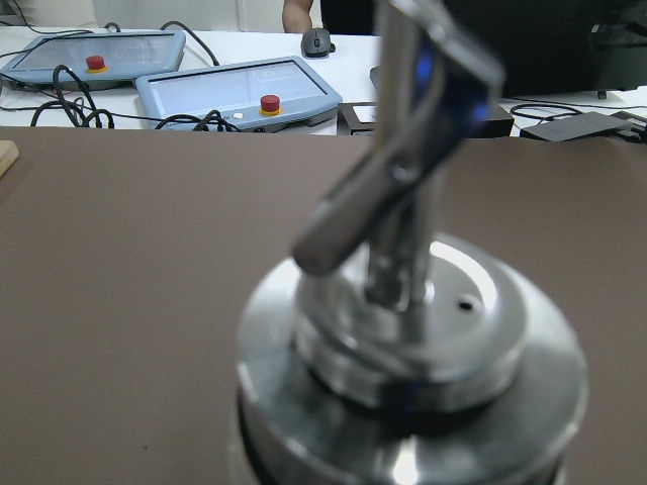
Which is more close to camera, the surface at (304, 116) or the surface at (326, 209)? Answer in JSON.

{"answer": "surface at (326, 209)"}

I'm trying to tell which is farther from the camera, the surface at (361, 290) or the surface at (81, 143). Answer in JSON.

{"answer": "surface at (81, 143)"}

